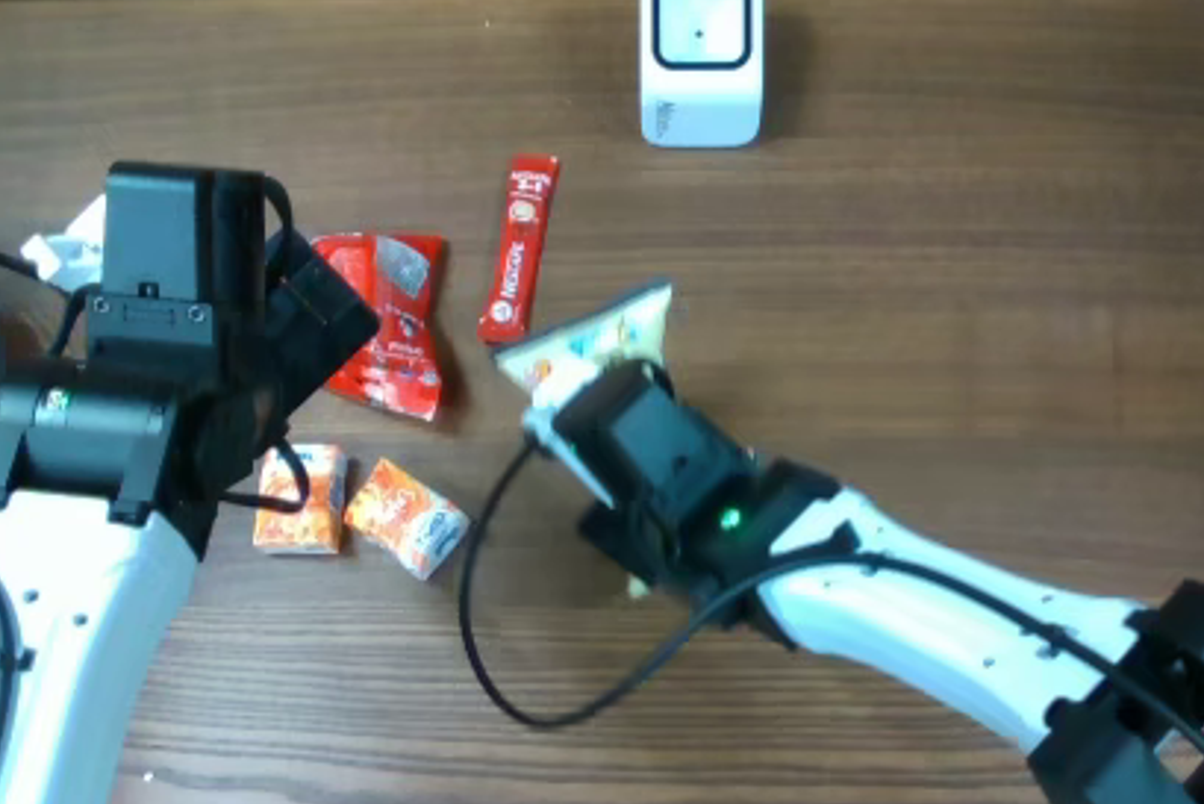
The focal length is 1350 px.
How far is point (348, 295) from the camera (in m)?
0.665
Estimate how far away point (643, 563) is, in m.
0.803
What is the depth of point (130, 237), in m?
0.512
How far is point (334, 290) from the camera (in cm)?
66.3
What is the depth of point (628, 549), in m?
0.799
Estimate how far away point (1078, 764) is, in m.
0.441
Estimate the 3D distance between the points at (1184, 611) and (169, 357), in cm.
38.6
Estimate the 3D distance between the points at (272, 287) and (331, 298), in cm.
3.3
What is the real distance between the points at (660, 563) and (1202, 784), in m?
0.380
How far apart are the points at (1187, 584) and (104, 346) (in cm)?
41.3
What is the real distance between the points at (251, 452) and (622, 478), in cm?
21.1
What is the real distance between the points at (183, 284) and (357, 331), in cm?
15.9
